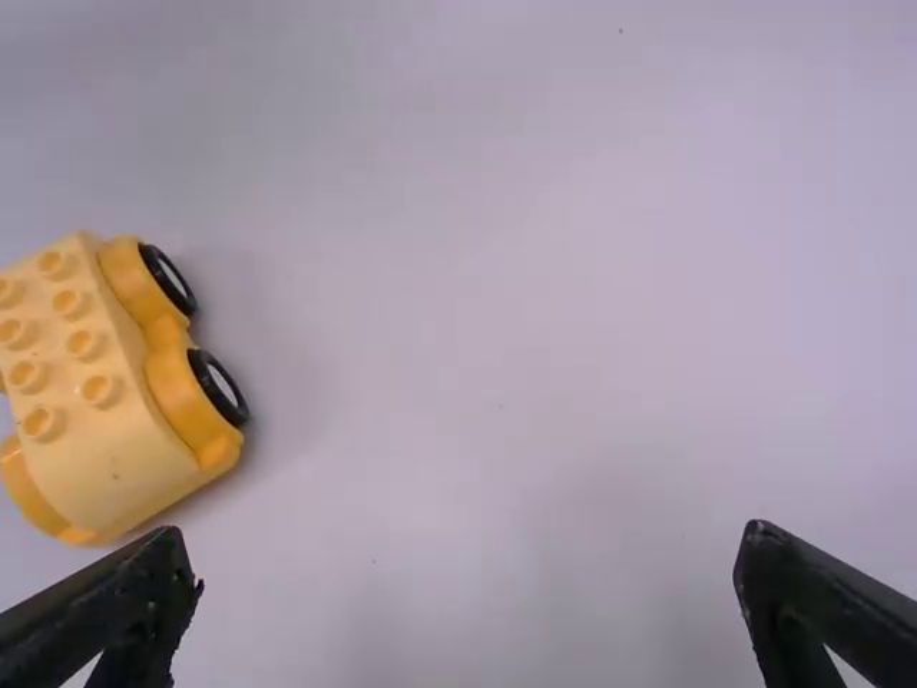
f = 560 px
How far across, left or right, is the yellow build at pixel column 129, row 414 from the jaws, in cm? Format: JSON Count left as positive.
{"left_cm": 8.6}
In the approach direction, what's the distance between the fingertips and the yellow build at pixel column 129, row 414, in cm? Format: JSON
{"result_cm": 5.2}
